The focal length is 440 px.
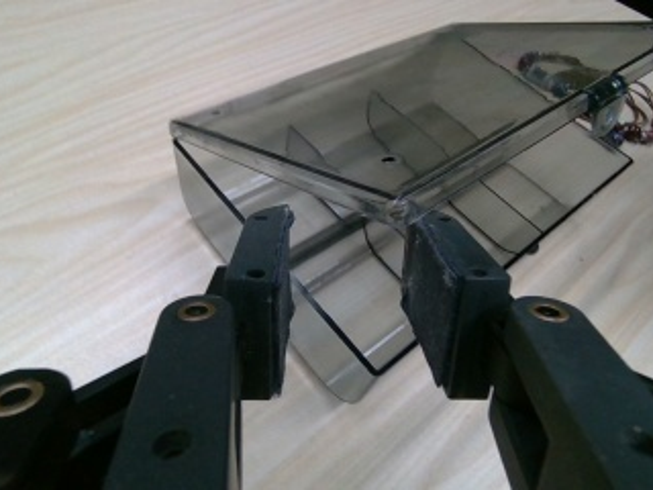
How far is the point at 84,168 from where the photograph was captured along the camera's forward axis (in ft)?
0.720

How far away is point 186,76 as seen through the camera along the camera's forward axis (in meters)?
0.274

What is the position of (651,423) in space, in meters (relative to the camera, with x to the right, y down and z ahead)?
(0.038, 0.021, 0.051)

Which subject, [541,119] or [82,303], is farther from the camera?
[82,303]

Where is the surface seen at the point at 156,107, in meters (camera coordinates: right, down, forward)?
(-0.098, -0.080, 0.254)

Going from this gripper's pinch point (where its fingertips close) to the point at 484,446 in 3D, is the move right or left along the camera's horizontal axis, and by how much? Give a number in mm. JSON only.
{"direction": "right", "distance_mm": 53}

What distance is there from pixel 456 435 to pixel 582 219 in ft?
0.507

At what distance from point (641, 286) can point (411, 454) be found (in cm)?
15.9

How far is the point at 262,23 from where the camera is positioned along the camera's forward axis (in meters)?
0.323

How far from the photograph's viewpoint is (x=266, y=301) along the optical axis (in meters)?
0.076

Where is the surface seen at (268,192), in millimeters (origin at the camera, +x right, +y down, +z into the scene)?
(-30, -27, 227)

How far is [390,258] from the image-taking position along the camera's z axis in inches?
8.47

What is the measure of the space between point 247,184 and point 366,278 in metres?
0.078

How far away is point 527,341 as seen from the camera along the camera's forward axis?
0.066 meters

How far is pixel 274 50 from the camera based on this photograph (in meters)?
0.306

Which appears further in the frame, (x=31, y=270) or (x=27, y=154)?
(x=27, y=154)

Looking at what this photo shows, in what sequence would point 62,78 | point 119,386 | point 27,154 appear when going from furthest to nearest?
1. point 62,78
2. point 27,154
3. point 119,386

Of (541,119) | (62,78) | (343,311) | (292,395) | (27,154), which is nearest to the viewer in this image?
(541,119)

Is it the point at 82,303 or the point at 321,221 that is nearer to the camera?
the point at 82,303

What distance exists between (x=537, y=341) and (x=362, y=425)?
0.119 m

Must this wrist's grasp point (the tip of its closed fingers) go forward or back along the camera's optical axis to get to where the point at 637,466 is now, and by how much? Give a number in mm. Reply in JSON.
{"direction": "back", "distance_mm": 65}

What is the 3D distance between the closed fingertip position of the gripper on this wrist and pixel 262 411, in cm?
8.8

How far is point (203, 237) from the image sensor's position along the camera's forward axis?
20.7cm

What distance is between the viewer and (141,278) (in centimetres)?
19.0

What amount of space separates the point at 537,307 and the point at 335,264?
0.139 meters

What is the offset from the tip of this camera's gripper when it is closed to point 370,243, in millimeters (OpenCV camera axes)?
(13, -3, 106)
